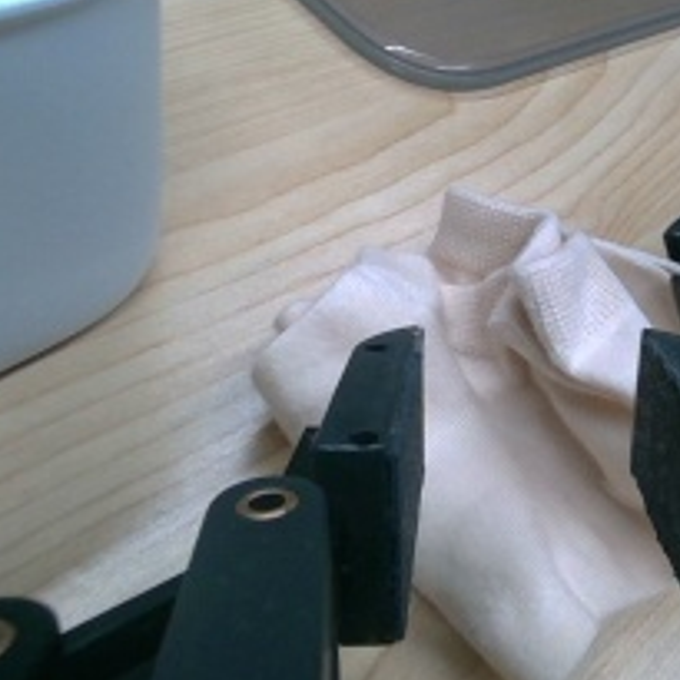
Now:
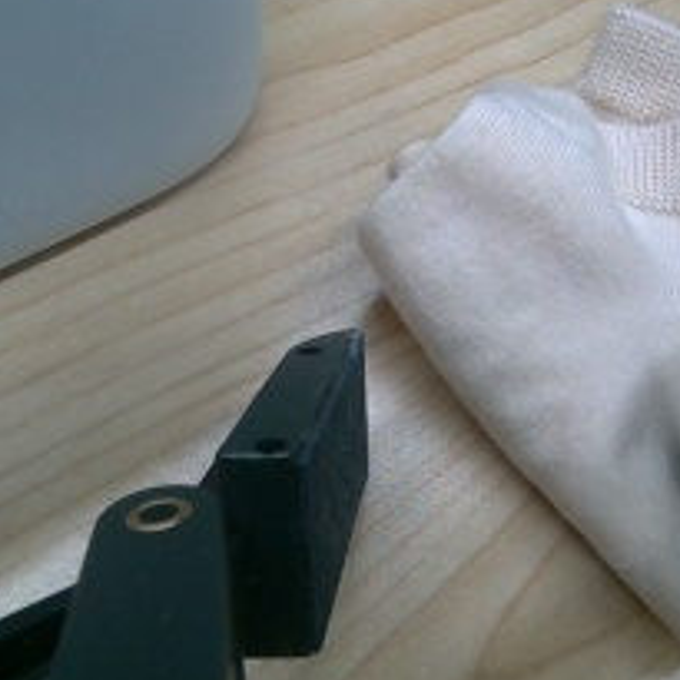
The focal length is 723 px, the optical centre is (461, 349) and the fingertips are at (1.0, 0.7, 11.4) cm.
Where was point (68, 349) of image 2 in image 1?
out of view
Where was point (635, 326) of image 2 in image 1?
[467, 442]
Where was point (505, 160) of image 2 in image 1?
[369, 317]
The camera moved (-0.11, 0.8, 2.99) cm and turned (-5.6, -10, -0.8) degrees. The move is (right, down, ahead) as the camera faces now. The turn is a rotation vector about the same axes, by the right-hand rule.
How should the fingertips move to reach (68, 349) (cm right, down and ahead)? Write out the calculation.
In image 1: out of view, so can't triangulate
Depth ≈ 11.2 cm
Right of the camera = (x - centre x) × depth / focal length = (68 - 461) × 11.2 / 723 = -6.1 cm
Down from the camera = (y - centre y) × depth / focal length = (349 - 349) × 11.2 / 723 = 0.0 cm
Offset = (right, down, depth) - fingertips = (-6.1, 0.0, 11.2) - (1.0, 0.7, 11.4) = (-7.1, -0.7, -0.2) cm
Between the fingers? no
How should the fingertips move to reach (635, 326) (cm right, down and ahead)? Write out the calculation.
In image 1: (467, 442)
Lens distortion: small
With the camera's turn undone = (467, 442) rotated by (5.6, 10, 0.8) degrees = (593, 373)
Shift in y = 373 - 326 = 47 px
Pixels from centre = 373 - 349 = 24 px
Depth = (focal length × move down - pixels from centre × move ahead) / shift = (723 × 0.8 - 24 × 2.99) / 47 = (578.4 - 71.76) / 47 = 506.64 / 47 = 10.8 cm
Right of the camera = (x - centre x) × depth / focal length = (635 - 461) × 10.8 / 723 = 2.6 cm
Down from the camera = (y - centre y) × depth / focal length = (326 - 349) × 10.8 / 723 = -0.3 cm
Offset = (right, down, depth) - fingertips = (2.6, -0.3, 10.8) - (1.0, 0.7, 11.4) = (1.6, -1.0, -0.6) cm
Between the fingers? maybe
